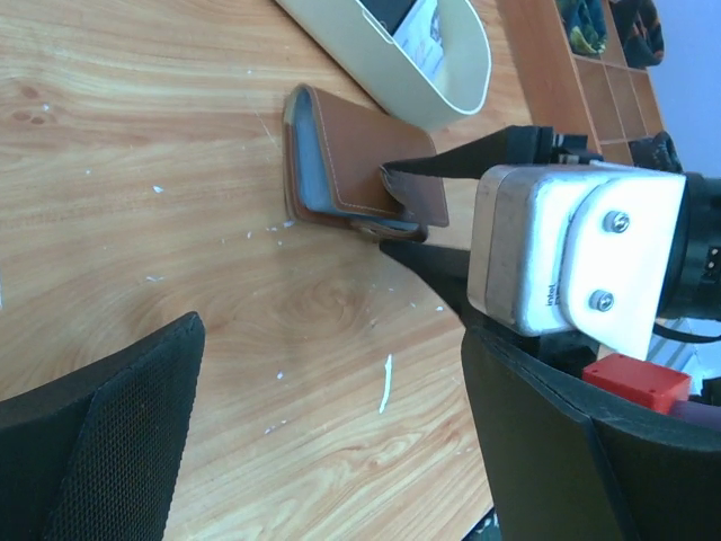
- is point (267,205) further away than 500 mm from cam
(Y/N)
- N
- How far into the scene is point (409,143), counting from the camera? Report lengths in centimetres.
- 29.8 cm
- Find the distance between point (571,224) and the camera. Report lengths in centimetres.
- 12.0 cm
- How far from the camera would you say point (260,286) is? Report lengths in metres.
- 0.236 m
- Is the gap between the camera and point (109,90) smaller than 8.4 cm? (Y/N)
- N
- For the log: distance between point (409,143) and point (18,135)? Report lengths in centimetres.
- 20.2 cm
